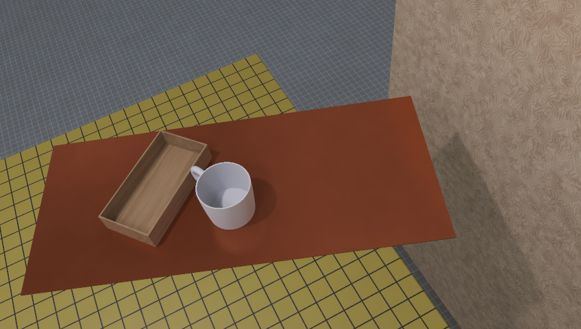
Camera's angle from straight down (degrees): 36°
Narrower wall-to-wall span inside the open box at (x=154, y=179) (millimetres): 86 millimetres
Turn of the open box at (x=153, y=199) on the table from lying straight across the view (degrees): 66°
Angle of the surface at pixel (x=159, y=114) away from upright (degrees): 90°
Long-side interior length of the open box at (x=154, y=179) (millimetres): 170 millimetres
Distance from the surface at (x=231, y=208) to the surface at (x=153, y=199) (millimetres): 165 millimetres
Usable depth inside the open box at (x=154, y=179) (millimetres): 34 millimetres
